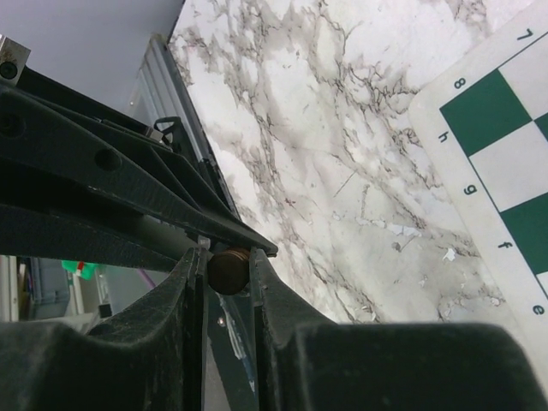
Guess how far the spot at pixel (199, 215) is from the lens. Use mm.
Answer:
151 mm
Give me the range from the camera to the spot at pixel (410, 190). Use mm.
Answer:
265 mm
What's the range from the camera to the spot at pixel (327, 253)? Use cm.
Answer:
32.3 cm
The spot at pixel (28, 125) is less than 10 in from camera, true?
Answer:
yes
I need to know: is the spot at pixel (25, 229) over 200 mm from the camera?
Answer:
no
